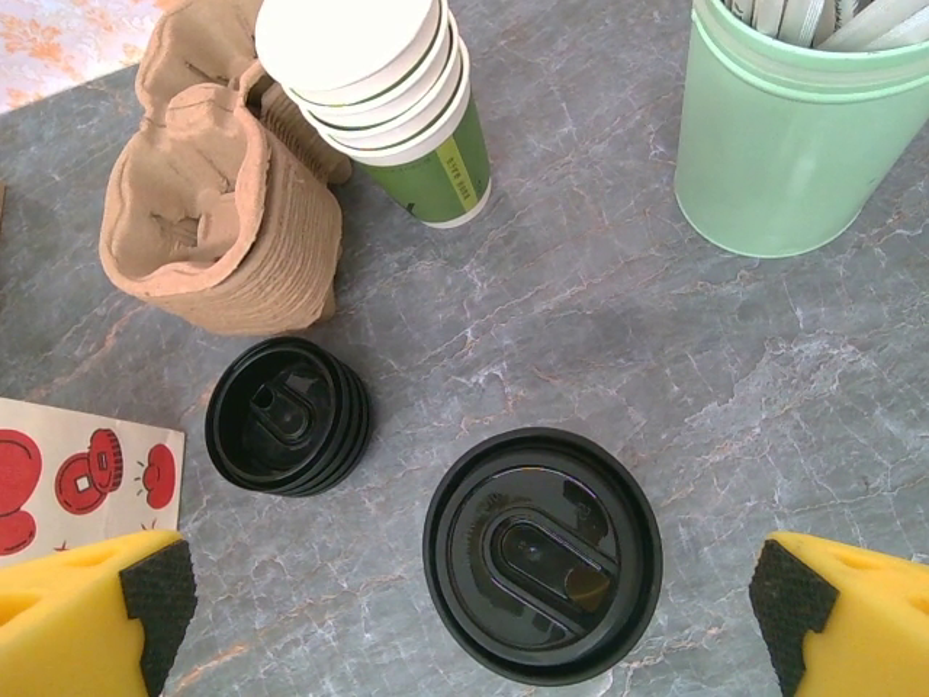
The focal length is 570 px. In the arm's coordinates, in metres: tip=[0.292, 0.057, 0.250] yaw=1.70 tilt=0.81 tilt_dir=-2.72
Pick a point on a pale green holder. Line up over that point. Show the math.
Pale green holder: at (791, 145)
Where the gripper would land: (567, 541)
Gap right in the picture ≈ 0.099 m
Gap up in the picture ≈ 0.156 m
Picture right, in the arm's axes = (cos(yaw), sin(yaw)) = (cos(1.70), sin(1.70)) = (-0.129, 0.992)
Picture up, in the arm's axes = (-sin(yaw), cos(yaw)) = (-0.992, -0.129)
Move = gap right × picture right + gap up × picture up = 0.099 × (-0.129, 0.992) + 0.156 × (-0.992, -0.129) = (-0.168, 0.078) m
Goal = tip + move = (0.292, 0.057) + (-0.168, 0.078) = (0.124, 0.135) m
Distance to move = √((-0.168)² + 0.078²) = 0.185 m
Lined up already (within 0.02 m)? 0.185 ≥ 0.02, so no
